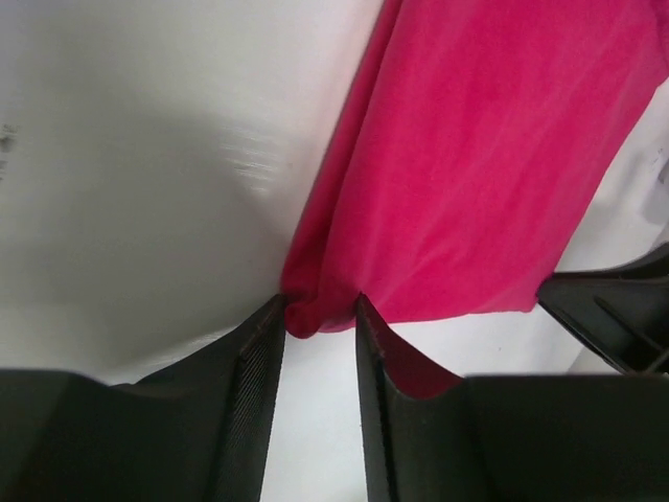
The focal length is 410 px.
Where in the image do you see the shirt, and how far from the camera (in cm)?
[481,157], 17.1 cm

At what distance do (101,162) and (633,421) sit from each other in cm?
10.1

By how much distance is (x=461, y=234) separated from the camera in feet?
0.62

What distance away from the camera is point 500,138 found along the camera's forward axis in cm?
17.4

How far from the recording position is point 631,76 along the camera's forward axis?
0.739ft

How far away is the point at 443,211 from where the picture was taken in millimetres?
171

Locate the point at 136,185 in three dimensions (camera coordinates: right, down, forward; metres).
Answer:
(-0.047, -0.017, 0.097)

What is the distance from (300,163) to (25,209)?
7.0 cm

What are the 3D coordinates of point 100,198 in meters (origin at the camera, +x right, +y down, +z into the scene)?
(-0.054, -0.013, 0.094)

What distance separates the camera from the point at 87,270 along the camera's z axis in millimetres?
100

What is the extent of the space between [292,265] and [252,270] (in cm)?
1.4

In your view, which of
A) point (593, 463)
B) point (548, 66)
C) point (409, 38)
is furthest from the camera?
point (548, 66)

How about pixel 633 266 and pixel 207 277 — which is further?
pixel 633 266

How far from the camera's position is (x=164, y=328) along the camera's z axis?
12.3cm

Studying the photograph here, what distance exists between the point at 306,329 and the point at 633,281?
0.765ft

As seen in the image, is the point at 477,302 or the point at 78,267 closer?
the point at 78,267

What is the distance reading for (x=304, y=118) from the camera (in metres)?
0.12

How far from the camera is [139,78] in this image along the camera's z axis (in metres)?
0.09
